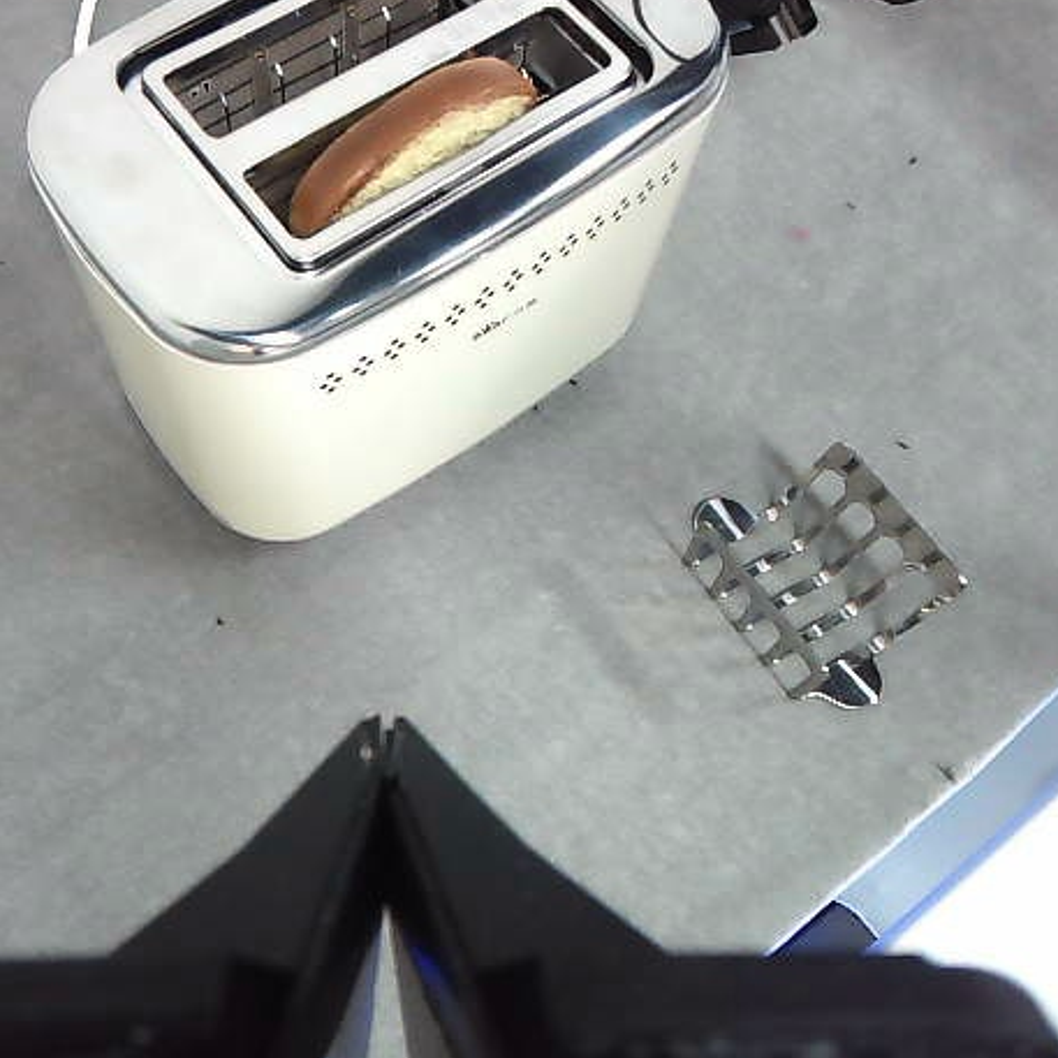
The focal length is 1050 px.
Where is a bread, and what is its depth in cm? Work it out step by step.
Position in the image: (445, 112)
Edges: (292, 197), (519, 72)
Size in pixels = √((519 - 292)² + (197 - 72)²) = 259 px
True size ≈ 9.7 cm
Depth = focal length · true size / size in pixels = 1050 · 9.7 / 259 = 39.3 cm
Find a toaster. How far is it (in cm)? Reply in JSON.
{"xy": [311, 371], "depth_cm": 35.9}
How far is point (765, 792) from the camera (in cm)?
46.2
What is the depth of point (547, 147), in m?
0.366
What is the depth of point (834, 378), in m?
0.544
